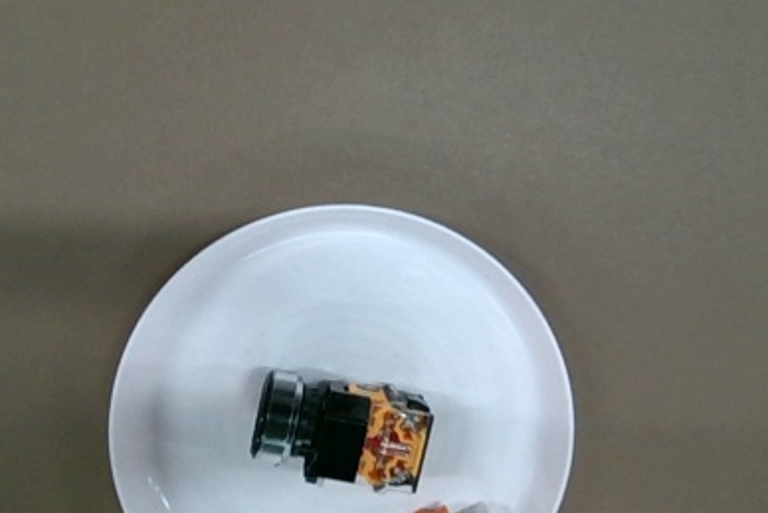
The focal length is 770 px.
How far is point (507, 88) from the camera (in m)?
0.310
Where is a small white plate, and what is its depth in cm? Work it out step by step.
Location: (335, 284)
Opposite edges: (107, 430), (573, 430)
Span in pixels = 573 − 107 = 466 px
Actual span ≈ 18.7 cm
Depth = focal length × actual span ÷ span in pixels = 770 × 18.7 ÷ 466 = 30.9 cm
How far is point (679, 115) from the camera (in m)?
0.315
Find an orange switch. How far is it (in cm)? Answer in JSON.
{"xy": [345, 430], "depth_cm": 28.9}
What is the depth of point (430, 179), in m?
0.313
